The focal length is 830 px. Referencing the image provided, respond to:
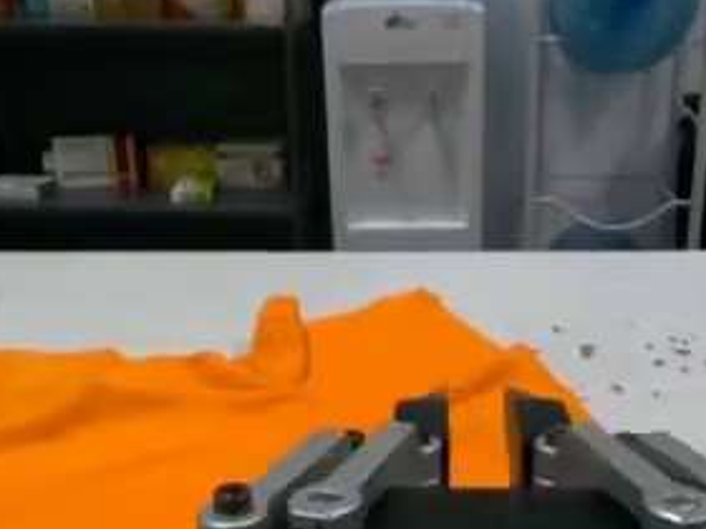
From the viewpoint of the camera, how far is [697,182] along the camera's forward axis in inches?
61.51

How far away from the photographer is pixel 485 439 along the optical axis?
1.303ft

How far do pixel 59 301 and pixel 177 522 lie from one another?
0.260 metres

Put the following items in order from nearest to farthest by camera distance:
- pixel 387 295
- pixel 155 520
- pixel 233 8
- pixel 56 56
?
pixel 155 520 < pixel 387 295 < pixel 233 8 < pixel 56 56

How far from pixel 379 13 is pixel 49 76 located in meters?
0.911

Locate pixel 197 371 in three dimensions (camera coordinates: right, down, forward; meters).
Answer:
(-0.083, 0.057, 0.465)

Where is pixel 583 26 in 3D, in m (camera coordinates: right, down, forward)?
(0.416, -0.428, 1.427)

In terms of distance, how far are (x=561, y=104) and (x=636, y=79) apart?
7.18 inches

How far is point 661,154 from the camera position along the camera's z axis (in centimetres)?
188.1

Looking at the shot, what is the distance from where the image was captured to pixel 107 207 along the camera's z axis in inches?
70.79

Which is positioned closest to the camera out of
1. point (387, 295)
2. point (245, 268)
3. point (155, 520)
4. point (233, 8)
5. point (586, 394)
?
point (155, 520)

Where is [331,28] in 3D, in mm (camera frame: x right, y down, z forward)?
(-36, -431, 1496)

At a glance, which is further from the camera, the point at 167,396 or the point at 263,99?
the point at 263,99

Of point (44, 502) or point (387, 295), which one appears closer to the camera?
point (44, 502)

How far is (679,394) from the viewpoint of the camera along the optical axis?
424 millimetres

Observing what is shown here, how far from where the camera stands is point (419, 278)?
1.897ft

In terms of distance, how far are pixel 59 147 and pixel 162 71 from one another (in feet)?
0.938

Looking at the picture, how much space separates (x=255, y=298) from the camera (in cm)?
56.0

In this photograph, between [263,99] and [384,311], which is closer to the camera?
[384,311]

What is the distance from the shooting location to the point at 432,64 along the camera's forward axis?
4.938 ft

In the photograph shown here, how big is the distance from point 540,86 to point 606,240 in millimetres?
377

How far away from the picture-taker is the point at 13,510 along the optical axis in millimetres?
375

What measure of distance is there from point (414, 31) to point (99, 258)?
987 millimetres
